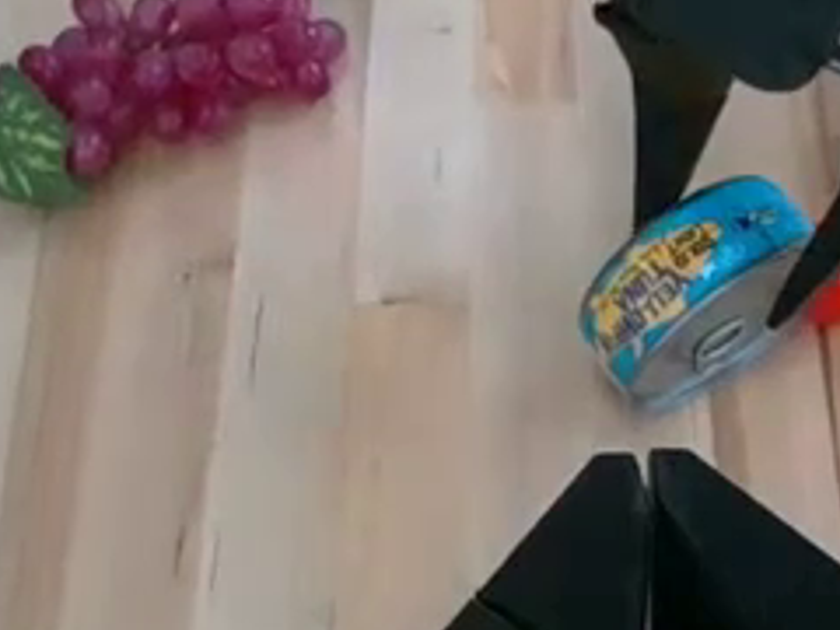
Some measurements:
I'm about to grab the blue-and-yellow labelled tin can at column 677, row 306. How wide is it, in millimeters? roughly 79 mm
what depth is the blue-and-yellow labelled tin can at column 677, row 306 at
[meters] roughly 0.348 m
